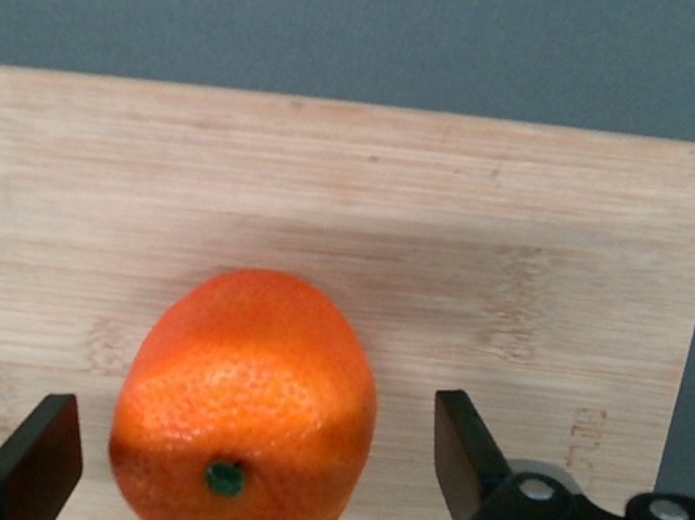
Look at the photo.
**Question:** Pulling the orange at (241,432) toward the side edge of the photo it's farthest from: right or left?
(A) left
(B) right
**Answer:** (B)

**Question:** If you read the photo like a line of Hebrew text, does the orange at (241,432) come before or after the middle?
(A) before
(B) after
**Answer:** (B)

